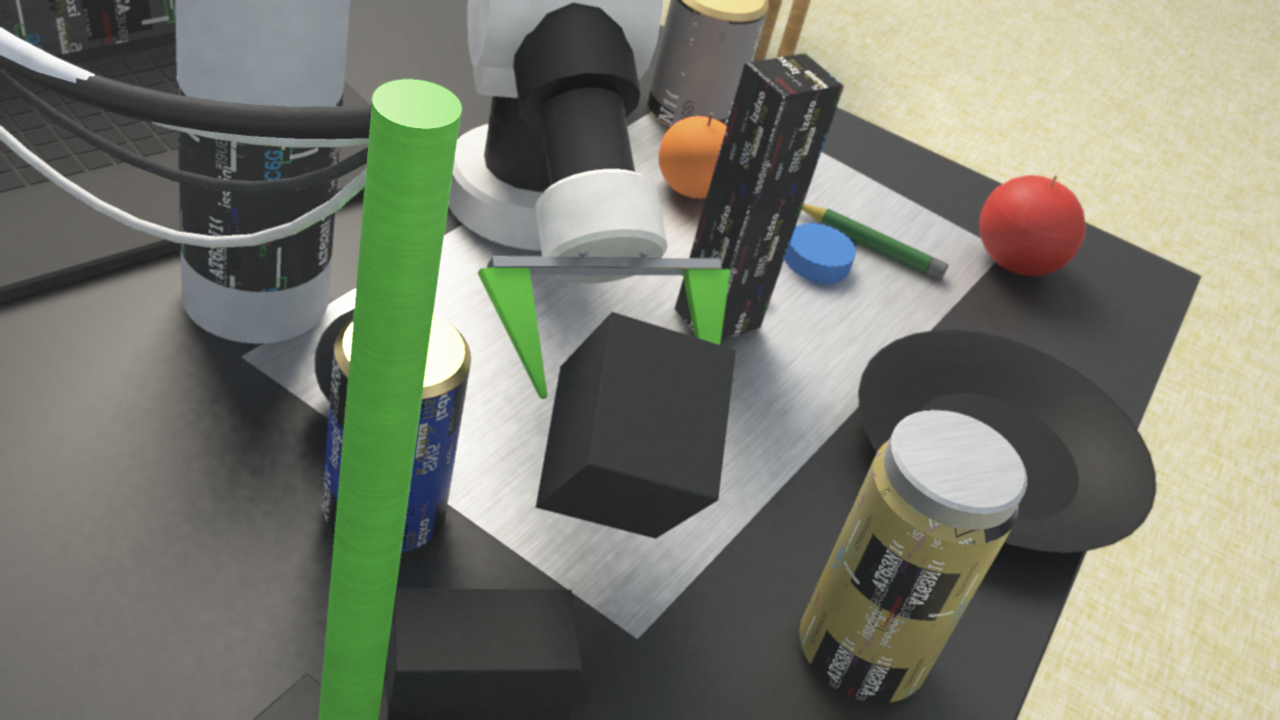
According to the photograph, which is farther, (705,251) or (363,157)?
(705,251)

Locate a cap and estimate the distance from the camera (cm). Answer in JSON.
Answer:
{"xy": [820, 253], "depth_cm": 98.4}

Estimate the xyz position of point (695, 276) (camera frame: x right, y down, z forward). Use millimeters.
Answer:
(30, -44, 733)

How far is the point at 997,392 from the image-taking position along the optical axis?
3.031 feet

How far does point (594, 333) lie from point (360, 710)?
0.22 meters

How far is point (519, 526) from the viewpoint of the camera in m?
0.76

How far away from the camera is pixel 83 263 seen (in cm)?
82.8

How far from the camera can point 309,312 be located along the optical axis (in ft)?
2.73

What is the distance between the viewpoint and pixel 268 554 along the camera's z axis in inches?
28.02

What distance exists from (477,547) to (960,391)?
358 mm

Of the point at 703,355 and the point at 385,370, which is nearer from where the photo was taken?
the point at 385,370

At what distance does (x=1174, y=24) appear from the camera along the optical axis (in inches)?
136.18

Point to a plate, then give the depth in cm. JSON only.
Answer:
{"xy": [1038, 417], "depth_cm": 91.5}

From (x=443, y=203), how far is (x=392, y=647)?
1.016 feet

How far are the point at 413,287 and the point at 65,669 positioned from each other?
1.124 ft

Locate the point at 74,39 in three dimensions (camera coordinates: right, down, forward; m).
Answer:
(-0.398, -0.225, 0.970)

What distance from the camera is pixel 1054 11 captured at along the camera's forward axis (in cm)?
336.9

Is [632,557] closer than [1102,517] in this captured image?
Yes

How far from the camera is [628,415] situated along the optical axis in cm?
64.8
